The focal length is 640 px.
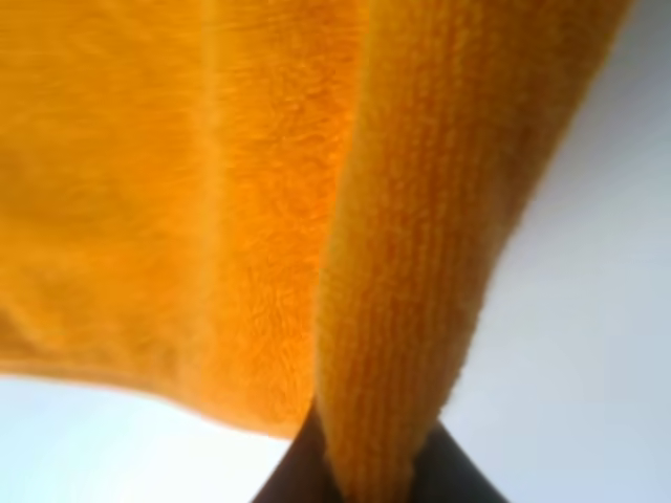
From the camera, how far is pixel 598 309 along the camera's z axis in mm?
168

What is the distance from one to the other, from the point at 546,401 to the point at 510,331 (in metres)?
0.024

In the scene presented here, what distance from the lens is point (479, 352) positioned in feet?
0.596

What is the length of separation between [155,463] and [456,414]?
0.366ft

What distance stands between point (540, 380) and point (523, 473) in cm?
3.1

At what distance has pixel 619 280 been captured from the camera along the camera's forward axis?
0.538 feet

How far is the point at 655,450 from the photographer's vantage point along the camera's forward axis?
177 millimetres

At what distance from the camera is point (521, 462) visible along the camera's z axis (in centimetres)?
18.9

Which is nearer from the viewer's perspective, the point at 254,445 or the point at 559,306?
the point at 559,306

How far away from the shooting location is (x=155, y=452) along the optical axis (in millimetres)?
228

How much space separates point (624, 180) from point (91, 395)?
183 mm

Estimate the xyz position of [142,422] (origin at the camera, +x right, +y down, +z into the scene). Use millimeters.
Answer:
(-67, 61, 224)

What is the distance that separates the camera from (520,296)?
0.565ft

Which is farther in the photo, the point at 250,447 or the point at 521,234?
the point at 250,447

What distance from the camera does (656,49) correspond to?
0.464 ft

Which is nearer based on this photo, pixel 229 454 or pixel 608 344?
pixel 608 344

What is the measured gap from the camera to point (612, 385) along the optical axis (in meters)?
0.175

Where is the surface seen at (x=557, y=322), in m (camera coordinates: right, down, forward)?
(0.060, 0.020, 0.172)

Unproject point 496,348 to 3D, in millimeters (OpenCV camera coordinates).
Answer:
(45, 28, 180)

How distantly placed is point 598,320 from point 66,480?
200mm

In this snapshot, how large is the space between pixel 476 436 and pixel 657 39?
117mm
